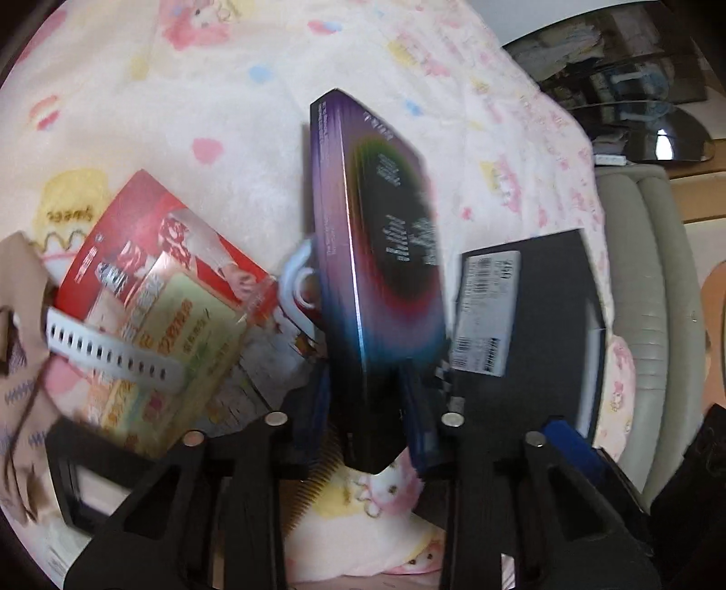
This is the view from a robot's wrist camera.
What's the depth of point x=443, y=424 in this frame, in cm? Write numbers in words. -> eight centimetres
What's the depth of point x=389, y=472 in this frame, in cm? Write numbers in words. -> fifteen centimetres
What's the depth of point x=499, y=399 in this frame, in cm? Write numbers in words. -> sixteen centimetres
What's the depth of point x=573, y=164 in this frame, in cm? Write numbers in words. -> sixty-one centimetres
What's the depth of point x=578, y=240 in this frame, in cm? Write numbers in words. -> fifteen centimetres
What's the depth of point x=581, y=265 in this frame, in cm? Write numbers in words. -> fourteen centimetres
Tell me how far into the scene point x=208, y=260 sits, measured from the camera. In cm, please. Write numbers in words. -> ten centimetres
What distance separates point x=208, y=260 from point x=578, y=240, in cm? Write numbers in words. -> twenty-two centimetres
